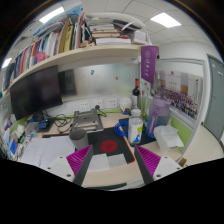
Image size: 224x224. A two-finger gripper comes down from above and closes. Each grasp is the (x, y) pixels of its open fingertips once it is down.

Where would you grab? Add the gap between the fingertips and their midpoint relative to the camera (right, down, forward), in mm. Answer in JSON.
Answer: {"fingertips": [[128, 113], [145, 117]], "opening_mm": 85, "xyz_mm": [110, 18, 387]}

